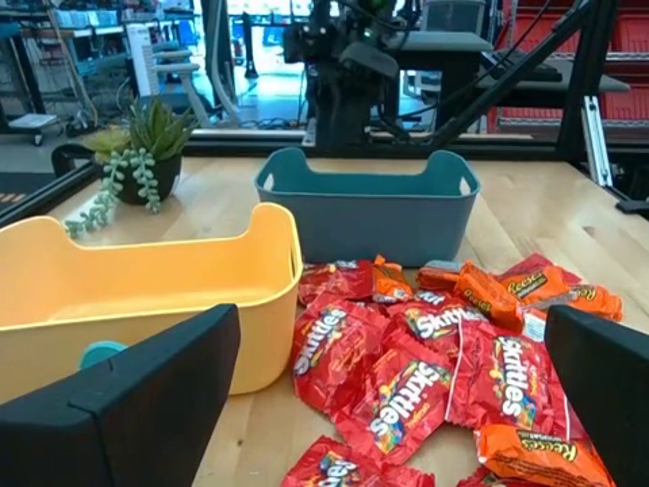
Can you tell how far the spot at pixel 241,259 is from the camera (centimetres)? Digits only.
37
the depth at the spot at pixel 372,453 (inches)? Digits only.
9
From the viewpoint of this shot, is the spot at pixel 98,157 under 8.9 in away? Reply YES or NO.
NO
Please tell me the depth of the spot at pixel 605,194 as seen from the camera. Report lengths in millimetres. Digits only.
575
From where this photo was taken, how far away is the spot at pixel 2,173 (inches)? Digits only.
112
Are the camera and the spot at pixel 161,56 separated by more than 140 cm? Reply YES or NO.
YES
